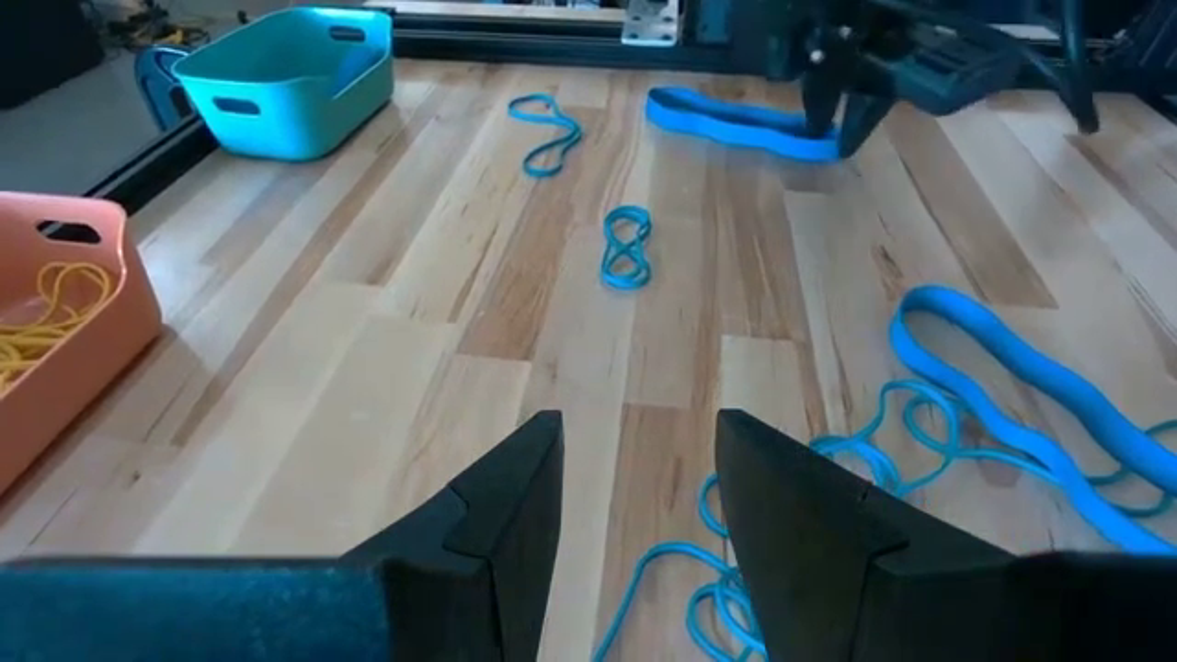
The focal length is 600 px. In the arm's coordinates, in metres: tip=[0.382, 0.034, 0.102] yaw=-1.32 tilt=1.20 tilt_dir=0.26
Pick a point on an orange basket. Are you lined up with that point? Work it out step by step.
Orange basket: at (50, 392)
Spot straight below the gripper: below the picture
Gap right in the picture ≈ -0.226 m
Gap up in the picture ≈ 0.089 m
Picture right, in the arm's axes = (cos(yaw), sin(yaw)) = (cos(-1.32), sin(-1.32)) = (0.248, -0.969)
Picture up, in the arm's axes = (-sin(yaw), cos(yaw)) = (0.969, 0.248)
Move = gap right * picture right + gap up * picture up = -0.226 * (0.248, -0.969) + 0.089 * (0.969, 0.248) = (0.030, 0.241) m
New position = tip + move = (0.382, 0.034) + (0.030, 0.241) = (0.412, 0.275) m
Distance to move = sqrt(0.030^2 + 0.241^2) = 0.243 m
Lined up (within 0.02 m)? 0.243 >= 0.02, so no
